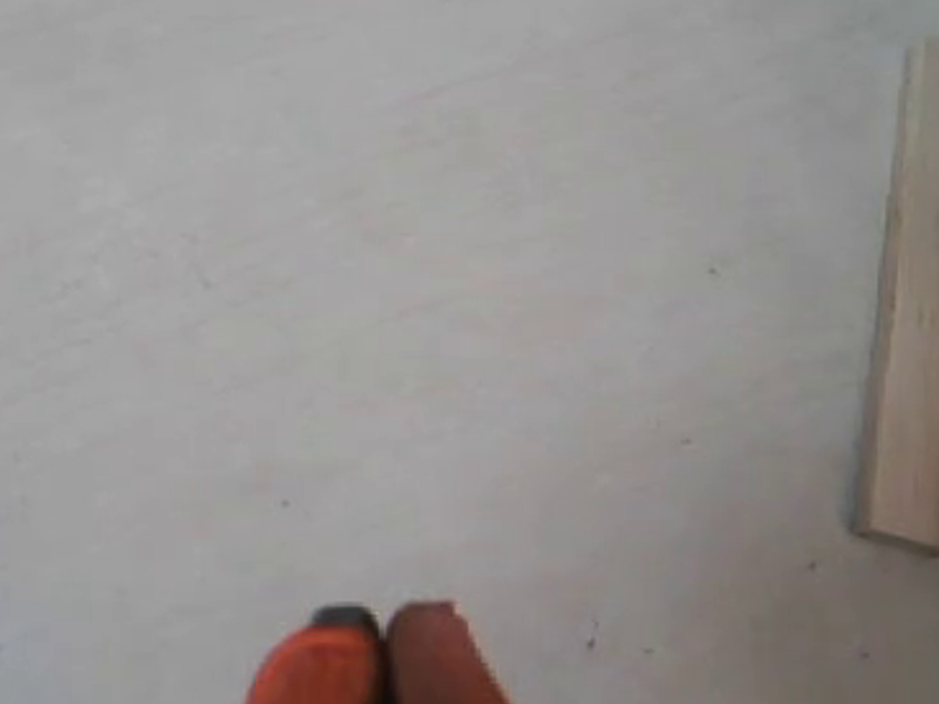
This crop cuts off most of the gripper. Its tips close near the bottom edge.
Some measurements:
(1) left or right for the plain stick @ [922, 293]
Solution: Right.
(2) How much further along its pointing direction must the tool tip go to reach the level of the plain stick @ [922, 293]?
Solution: 13.3 centimeters.
